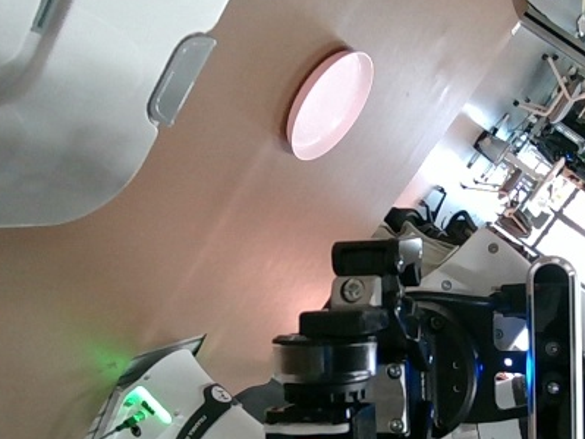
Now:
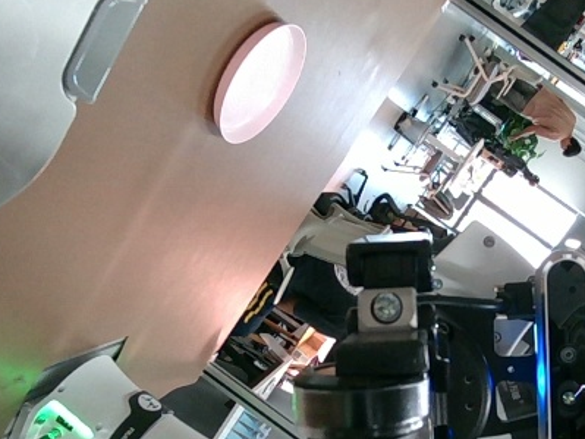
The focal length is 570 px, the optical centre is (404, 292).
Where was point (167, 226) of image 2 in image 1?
[244, 235]
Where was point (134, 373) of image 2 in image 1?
[211, 368]
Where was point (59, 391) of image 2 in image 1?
[145, 378]
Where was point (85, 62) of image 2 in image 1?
[165, 94]
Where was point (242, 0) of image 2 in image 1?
[313, 32]
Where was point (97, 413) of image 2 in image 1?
[176, 400]
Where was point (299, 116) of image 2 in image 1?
[368, 135]
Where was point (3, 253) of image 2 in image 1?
[103, 252]
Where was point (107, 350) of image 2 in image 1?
[188, 345]
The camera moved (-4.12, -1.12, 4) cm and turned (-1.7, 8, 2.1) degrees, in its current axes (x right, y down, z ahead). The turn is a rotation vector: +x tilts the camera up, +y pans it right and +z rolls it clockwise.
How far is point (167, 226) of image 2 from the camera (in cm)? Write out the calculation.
Same point in image 1: (244, 235)
Lens distortion: small
With the camera's turn undone = (244, 235) rotated by (1.7, -8, -2.1) degrees = (151, 222)
Disparity in x = 151 - 167 = -16 px
Pixels from centre = 151 - 404 = -253 px
Depth = (focal length * move right - pixels from centre * move ahead) / disparity = (570 * (-4.12) - (-253) * 4) / (-16) = (-2348.4 - (-1012)) / (-16) = -1336.4 / (-16) = 83.5 cm
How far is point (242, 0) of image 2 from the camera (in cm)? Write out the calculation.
Same point in image 1: (313, 32)
Lens distortion: small
With the camera's turn undone = (313, 32) rotated by (1.7, -8, -2.1) degrees = (217, 7)
Disparity in x = 217 - 242 = -25 px
Pixels from centre = 217 - 404 = -187 px
Depth = (focal length * move right - pixels from centre * move ahead) / disparity = (570 * (-4.12) - (-187) * 4) / (-25) = (-2348.4 - (-748)) / (-25) = -1600.4 / (-25) = 64.0 cm
